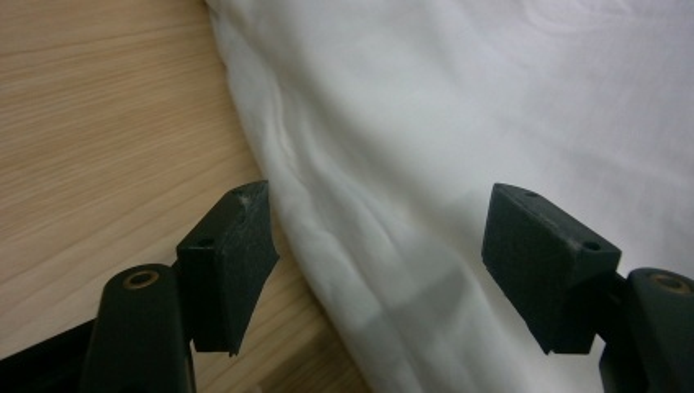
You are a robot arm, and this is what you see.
- relative depth pixel x=269, y=25 wrt pixel x=213, y=365 (cm): 6.5
- pixel x=200, y=41 minus pixel x=115, y=113 depth (cm): 3.3
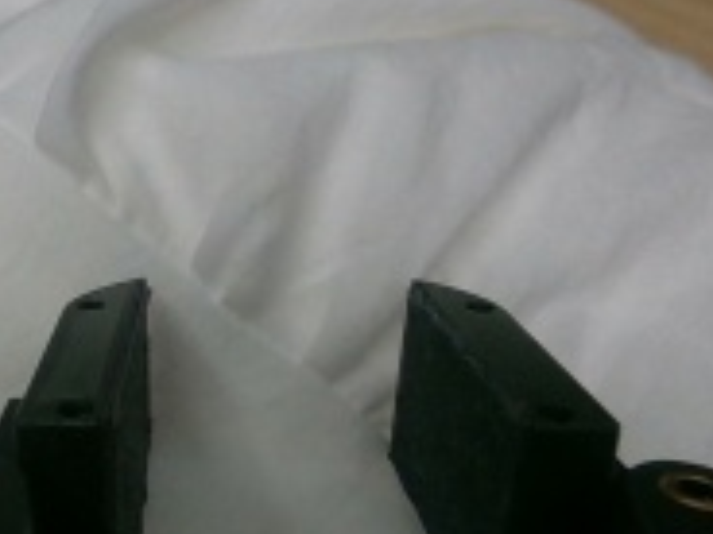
- pixel x=443, y=195 minus pixel x=435, y=450 depth (cm): 8.4
